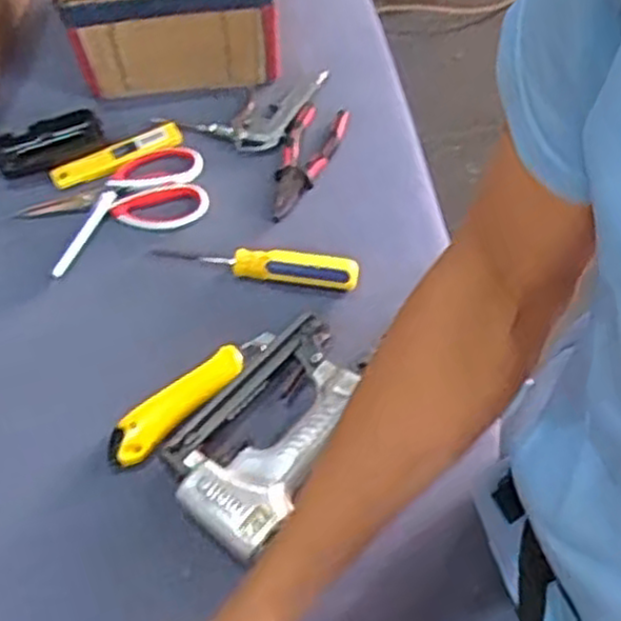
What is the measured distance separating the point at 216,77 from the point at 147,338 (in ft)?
0.99

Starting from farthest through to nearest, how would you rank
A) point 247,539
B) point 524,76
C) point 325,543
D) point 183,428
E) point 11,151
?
point 11,151 > point 183,428 > point 247,539 > point 325,543 > point 524,76

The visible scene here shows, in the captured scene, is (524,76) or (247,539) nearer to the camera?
(524,76)

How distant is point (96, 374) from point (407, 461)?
36.3cm

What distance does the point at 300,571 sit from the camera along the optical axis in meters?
0.43

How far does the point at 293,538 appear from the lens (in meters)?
0.44

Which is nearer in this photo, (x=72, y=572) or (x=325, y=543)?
(x=325, y=543)

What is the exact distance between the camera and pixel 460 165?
177.3cm

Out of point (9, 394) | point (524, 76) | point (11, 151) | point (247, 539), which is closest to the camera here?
point (524, 76)

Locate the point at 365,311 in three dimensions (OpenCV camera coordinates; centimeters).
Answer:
(5.1, 0.1, 71.1)

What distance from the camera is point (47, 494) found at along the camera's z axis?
2.137 feet

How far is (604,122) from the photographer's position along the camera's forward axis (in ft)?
0.90

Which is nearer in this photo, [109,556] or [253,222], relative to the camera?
[109,556]

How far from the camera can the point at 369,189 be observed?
2.466ft

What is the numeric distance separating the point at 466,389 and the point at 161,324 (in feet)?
1.20

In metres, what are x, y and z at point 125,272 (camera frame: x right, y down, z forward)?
(-0.174, -0.036, 0.729)

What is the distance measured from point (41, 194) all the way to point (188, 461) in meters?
0.35

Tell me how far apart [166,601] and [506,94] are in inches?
17.36

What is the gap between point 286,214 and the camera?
75.4 centimetres

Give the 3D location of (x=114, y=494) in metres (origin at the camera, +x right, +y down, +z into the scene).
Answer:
(-0.161, 0.150, 0.629)

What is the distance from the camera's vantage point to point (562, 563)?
0.43 metres

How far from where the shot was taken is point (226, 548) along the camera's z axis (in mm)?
568

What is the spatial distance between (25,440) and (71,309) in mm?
125
